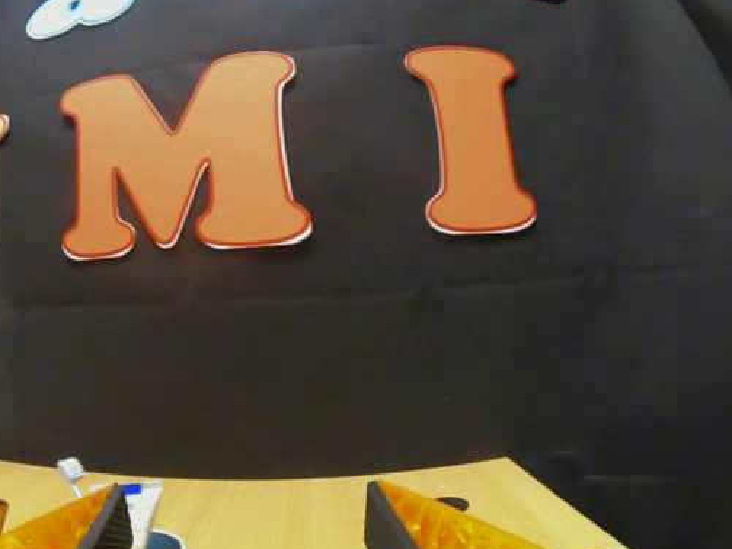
Which has the lower depth value, the point at [168, 529] or the point at [566, 191]?
the point at [168, 529]
Does the point at [358, 532] lie farther from the camera than the point at [45, 242]?
no
Find the distance between the point at [77, 245] and the camera.
56.7 centimeters
How far off is the point at [358, 532] from the point at [566, 191]?
54.2 centimeters
Along the viewing direction, how far away is the point at [256, 417]?
58.8 centimeters
Please tell me the depth of the point at [380, 77] as seen from the camera.
57.9 centimeters
What is the direct line distance between the point at [77, 245] and the point at [256, 417]?
37.9 centimeters
